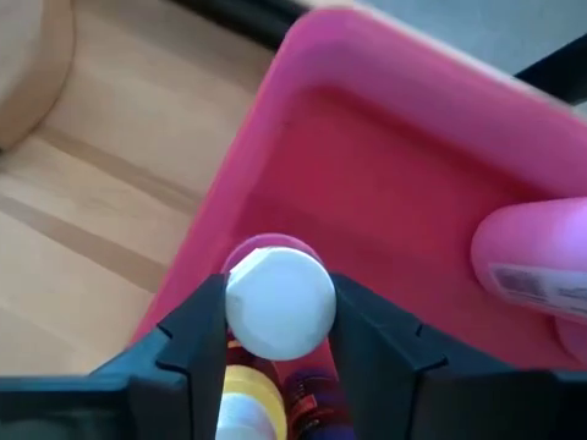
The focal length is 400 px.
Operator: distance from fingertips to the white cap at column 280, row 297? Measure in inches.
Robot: 0.6 in
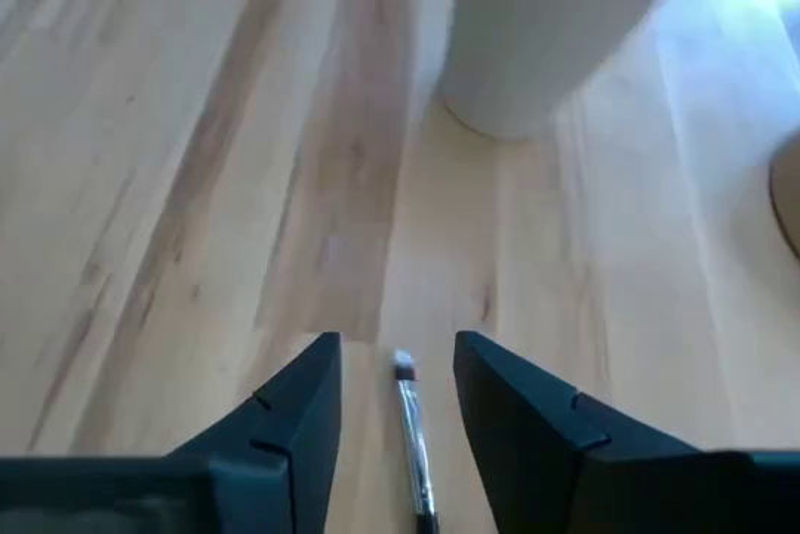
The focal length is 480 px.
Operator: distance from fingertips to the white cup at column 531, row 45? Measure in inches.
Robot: 5.1 in
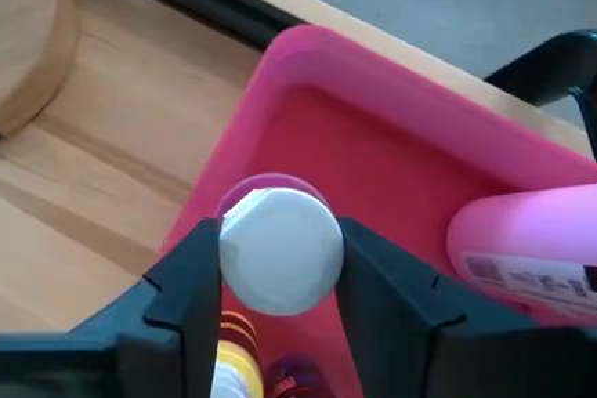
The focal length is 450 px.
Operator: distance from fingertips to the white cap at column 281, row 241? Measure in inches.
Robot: 0.6 in
